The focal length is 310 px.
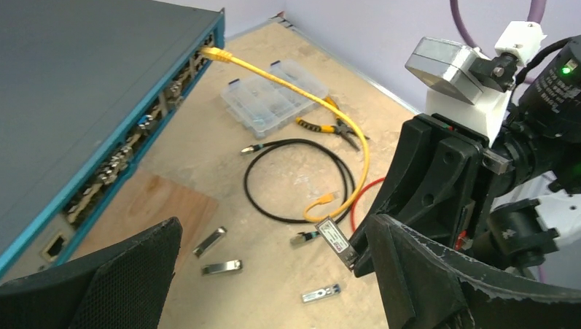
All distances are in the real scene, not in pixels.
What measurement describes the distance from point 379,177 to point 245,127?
0.292 metres

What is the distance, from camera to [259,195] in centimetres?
56.4

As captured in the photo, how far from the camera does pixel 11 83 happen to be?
241 mm

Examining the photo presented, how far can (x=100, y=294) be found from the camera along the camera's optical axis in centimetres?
8.2

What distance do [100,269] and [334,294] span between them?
448mm

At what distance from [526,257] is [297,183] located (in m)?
0.372

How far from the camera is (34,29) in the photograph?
0.301 metres

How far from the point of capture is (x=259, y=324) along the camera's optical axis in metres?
0.441

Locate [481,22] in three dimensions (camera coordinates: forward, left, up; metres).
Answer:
(0.602, -0.374, 0.276)

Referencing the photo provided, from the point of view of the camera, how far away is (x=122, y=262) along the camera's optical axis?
94 millimetres

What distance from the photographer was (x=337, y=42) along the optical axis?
0.882 meters

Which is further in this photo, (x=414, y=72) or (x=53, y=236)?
(x=414, y=72)

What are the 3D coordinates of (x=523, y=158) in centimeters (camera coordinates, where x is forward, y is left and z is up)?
(23.7, -18.0, 0.5)

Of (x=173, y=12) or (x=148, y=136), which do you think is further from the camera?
(x=173, y=12)

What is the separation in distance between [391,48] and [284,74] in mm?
282

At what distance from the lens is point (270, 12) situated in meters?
0.923

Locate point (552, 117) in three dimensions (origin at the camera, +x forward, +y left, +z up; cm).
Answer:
(22.0, -19.0, 3.4)

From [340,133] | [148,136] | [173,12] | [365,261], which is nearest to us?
[365,261]

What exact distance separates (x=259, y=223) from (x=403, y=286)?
0.438 m

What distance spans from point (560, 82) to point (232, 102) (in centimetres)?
53.5

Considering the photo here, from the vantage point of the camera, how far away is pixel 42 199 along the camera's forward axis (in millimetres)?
175

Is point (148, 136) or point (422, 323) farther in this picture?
point (148, 136)

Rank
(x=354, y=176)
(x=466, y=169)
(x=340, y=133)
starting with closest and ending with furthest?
(x=466, y=169)
(x=354, y=176)
(x=340, y=133)
